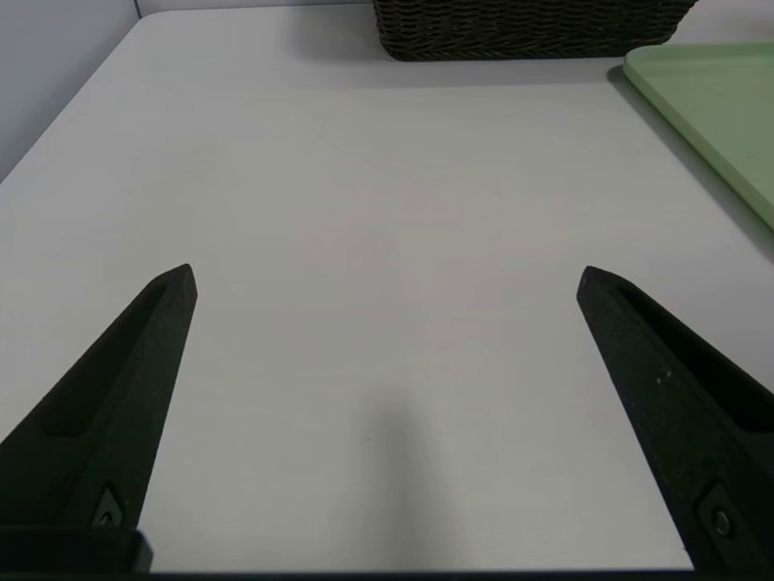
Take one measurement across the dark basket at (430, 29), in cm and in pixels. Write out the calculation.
Physical size: about 23.4 cm
Edge pixels: (379, 30), (675, 30)
Size in pixels = 675 - 379 = 296 px
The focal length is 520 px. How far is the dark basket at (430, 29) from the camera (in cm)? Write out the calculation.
Depth = focal length * physical size / size in pixels = 520 * 23.4 / 296 = 41.1 cm
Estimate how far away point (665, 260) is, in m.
0.25
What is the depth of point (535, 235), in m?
0.27
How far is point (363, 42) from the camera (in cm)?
46.9
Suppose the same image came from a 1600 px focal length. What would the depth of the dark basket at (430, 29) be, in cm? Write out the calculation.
Depth = focal length * physical size / size in pixels = 1600 * 23.4 / 296 = 126.5 cm
